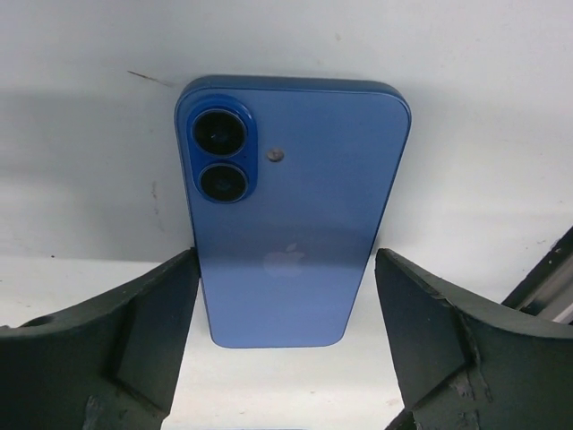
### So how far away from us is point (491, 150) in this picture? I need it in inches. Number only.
4.9

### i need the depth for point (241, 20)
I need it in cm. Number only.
9.2

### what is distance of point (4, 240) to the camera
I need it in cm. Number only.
14.0

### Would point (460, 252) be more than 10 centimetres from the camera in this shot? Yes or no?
yes

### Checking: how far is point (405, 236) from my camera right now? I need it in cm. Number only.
15.2

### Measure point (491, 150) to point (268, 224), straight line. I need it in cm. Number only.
8.5

